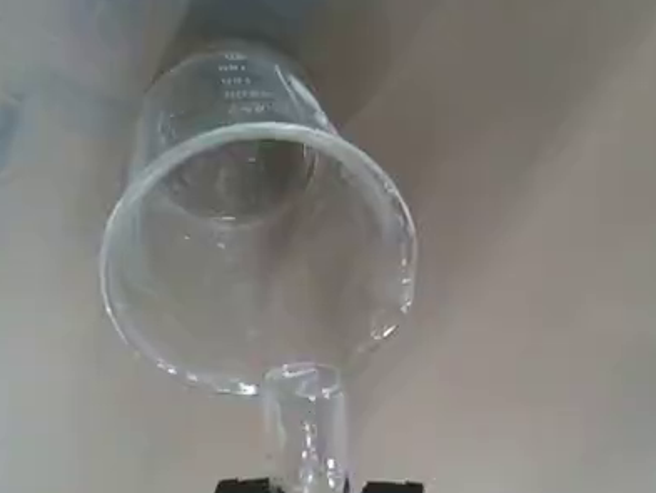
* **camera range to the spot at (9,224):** 24.3cm.
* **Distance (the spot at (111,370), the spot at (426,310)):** 14.3cm.
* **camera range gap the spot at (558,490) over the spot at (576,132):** 11.9cm.
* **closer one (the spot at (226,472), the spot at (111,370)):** The spot at (111,370).
